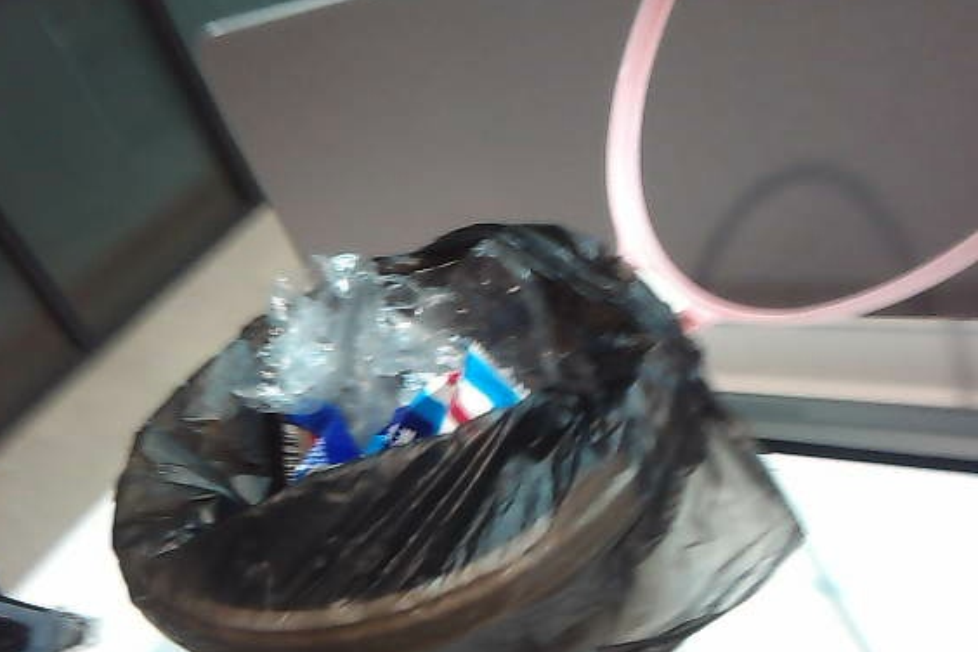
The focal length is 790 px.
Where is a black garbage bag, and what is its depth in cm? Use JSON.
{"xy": [489, 573], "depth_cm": 24.4}
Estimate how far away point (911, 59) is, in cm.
48.9
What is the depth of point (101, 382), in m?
2.827
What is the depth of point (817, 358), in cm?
63.1
